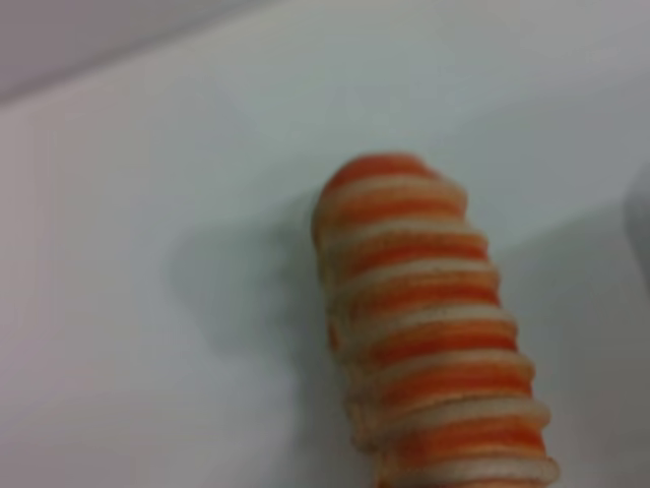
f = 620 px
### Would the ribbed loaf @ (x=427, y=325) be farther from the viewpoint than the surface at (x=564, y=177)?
no

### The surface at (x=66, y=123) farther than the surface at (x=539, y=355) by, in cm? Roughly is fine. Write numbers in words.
four centimetres

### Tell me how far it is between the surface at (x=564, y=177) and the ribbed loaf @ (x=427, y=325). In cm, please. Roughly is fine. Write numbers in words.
eleven centimetres

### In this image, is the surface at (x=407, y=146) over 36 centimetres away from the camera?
no

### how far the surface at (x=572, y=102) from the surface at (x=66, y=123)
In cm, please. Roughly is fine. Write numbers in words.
twenty-two centimetres

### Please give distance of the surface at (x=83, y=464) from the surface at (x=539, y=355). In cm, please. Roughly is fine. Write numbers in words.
seventeen centimetres

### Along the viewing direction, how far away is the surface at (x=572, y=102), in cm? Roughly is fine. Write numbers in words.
twenty-seven centimetres

